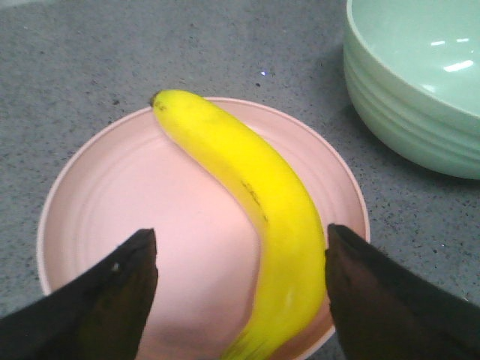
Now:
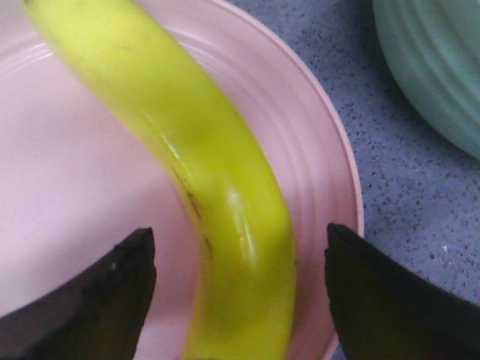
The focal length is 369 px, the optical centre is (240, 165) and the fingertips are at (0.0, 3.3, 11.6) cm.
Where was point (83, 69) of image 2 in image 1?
[190, 137]
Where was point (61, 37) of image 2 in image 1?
[180, 122]
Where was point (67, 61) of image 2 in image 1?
[180, 138]
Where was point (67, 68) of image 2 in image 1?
[177, 149]
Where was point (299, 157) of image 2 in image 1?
[321, 188]
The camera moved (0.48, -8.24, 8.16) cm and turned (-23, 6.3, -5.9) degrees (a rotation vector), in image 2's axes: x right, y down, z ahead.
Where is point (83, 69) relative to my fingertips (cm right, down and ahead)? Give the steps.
Match in image 1: (190, 137)
Lens distortion: small
Corrected for the turn = (190, 137) rotated by (23, -6.3, 5.9) degrees = (150, -37)
Parallax in y = -37 - 69 = -106 px
Pixels from centre = -37 - 165 = -202 px
Depth = (focal length · move down - pixels from centre · move ahead) / parallax = (369 · (-8.24) - (-202) · 8.16) / (-106) = (-3040.56 - (-1648.32)) / (-106) = -1392.24 / (-106) = 13.1 cm
Right of the camera = (x - centre x) · depth / focal length = (83 - 240) · 13.1 / 369 = -5.6 cm
Down from the camera = (y - centre y) · depth / focal length = (69 - 165) · 13.1 / 369 = -3.4 cm
Offset = (right, down, depth) - fingertips = (-5.6, -3.4, 13.1) - (0.0, 3.3, 11.6) = (-5.6, -6.7, 1.5) cm
Would the fingertips close on that exact spot? no
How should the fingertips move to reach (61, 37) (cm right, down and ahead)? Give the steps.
Match in image 1: (180, 122)
Lens distortion: small
Corrected for the turn = (180, 122) rotated by (23, -6.3, 5.9) degrees = (139, -58)
Parallax in y = -58 - 37 = -95 px
Pixels from centre = -58 - 165 = -223 px
Depth = (focal length · move down - pixels from centre · move ahead) / parallax = (369 · (-8.24) - (-223) · 8.16) / (-95) = (-3040.56 - (-1819.68)) / (-95) = -1220.88 / (-95) = 12.9 cm
Right of the camera = (x - centre x) · depth / focal length = (61 - 240) · 12.9 / 369 = -6.3 cm
Down from the camera = (y - centre y) · depth / focal length = (37 - 165) · 12.9 / 369 = -4.5 cm
Offset = (right, down, depth) - fingertips = (-6.3, -4.5, 12.9) - (0.0, 3.3, 11.6) = (-6.3, -7.8, 1.3) cm
Would the fingertips close on that exact spot? no
